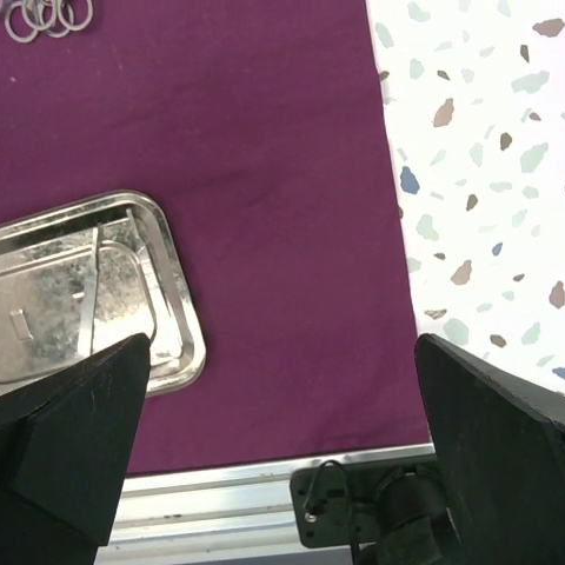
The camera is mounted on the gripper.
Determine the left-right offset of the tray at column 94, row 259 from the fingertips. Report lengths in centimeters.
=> 15 centimeters left.
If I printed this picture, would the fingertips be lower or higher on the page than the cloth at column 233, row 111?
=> Lower.
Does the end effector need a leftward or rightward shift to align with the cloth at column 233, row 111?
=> Left.
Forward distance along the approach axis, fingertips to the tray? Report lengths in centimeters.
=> 17 centimeters.
